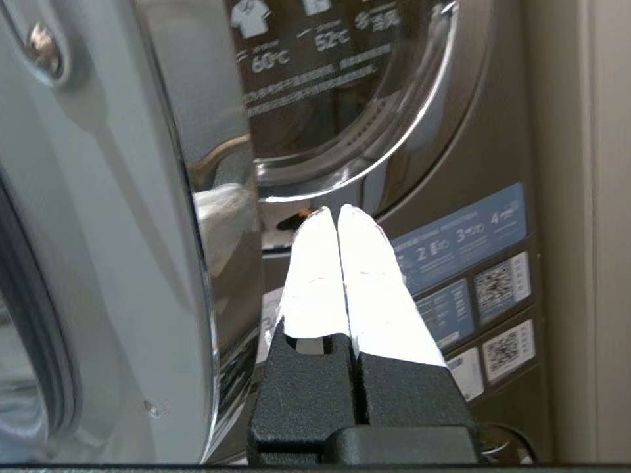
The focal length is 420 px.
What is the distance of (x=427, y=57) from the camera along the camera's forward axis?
507 mm

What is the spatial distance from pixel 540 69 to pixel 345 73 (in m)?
0.304

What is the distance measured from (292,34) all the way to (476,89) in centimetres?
25.3

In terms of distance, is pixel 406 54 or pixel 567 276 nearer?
pixel 406 54

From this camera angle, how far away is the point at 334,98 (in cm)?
48.9

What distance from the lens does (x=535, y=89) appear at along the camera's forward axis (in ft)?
1.998

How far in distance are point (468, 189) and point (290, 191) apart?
258mm

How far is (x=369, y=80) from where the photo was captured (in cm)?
49.6

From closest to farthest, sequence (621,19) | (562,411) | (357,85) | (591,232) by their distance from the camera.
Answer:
(357,85) < (621,19) < (591,232) < (562,411)

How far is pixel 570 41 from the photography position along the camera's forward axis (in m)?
0.568

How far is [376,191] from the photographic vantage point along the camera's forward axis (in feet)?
1.763

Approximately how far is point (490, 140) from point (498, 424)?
52.3 cm

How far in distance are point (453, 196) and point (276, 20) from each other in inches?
12.71

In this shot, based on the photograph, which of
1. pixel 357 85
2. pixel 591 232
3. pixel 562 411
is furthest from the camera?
pixel 562 411

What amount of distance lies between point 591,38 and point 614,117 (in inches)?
4.78

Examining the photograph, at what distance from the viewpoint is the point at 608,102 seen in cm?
60.4

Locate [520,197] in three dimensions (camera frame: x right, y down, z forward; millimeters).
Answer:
(300, -58, 636)

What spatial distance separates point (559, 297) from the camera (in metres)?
0.743

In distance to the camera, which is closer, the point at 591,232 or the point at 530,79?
the point at 530,79

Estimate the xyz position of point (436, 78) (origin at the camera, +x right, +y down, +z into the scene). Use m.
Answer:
(0.144, -0.190, 0.516)

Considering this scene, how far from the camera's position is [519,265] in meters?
0.680

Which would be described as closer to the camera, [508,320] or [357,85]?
[357,85]

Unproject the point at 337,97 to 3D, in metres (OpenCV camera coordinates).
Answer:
(0.024, -0.160, 0.489)
